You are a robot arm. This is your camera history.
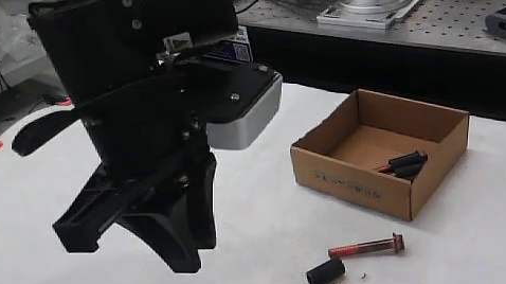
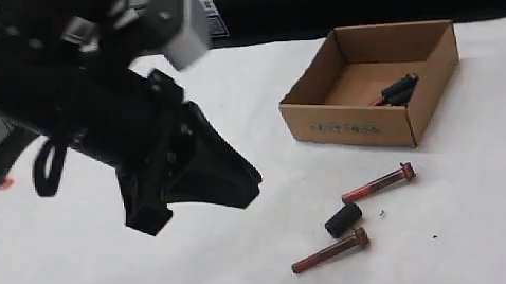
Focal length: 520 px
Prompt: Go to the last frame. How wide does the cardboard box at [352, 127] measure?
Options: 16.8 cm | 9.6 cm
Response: 16.8 cm

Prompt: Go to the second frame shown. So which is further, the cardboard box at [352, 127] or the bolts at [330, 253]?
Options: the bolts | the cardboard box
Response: the cardboard box

